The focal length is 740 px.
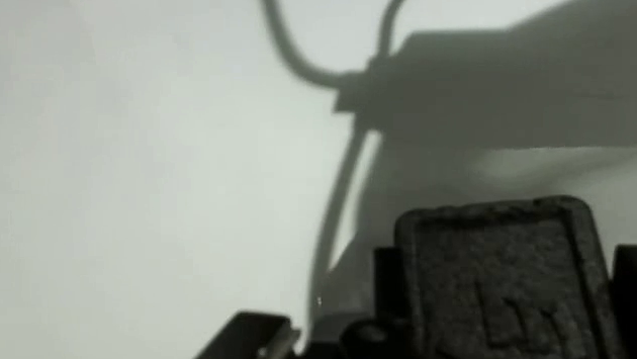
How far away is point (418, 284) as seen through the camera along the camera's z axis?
15.1cm

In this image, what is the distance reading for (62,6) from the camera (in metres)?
0.428

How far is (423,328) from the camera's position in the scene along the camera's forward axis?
14.4cm

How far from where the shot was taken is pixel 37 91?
357 millimetres

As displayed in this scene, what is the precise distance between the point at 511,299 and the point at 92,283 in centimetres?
15.1

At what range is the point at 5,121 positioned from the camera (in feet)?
1.124

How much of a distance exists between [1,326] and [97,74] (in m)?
0.150

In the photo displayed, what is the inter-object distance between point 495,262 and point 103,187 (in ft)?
0.586

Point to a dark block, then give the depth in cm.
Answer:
[518,351], 13.9 cm

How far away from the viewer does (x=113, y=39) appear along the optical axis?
0.381 metres

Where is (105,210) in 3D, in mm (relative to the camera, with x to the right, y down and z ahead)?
(-76, 12, 276)

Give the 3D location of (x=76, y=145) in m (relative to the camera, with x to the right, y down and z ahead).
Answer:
(-0.098, -0.014, 0.314)

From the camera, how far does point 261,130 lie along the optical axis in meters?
0.292

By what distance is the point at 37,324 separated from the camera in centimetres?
23.9

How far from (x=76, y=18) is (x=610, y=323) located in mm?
348
